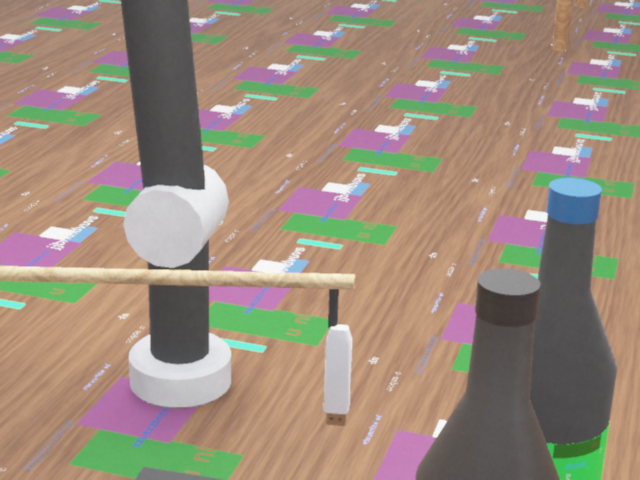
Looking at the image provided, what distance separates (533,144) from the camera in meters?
1.714

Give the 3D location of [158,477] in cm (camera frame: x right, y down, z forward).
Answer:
(-12.0, 17.6, 89.9)

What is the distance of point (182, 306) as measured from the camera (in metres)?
1.017

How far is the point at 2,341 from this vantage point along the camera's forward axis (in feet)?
3.739

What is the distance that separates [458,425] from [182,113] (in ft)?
1.433

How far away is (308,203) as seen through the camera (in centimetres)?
148.3

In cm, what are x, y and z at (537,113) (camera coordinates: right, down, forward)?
(33.1, -19.3, 185.0)

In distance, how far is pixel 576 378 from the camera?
717 mm

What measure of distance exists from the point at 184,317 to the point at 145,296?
0.732 feet

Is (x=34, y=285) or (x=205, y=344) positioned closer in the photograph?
(x=205, y=344)

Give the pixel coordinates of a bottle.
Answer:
[571, 337]

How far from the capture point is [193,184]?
3.221 ft

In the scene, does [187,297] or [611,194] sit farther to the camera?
[611,194]

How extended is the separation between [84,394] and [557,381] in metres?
0.487

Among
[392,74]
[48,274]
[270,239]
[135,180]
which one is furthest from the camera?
[392,74]

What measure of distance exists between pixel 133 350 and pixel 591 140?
2.973 feet

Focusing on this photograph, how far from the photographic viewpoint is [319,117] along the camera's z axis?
5.905 ft

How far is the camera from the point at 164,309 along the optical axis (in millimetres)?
1019
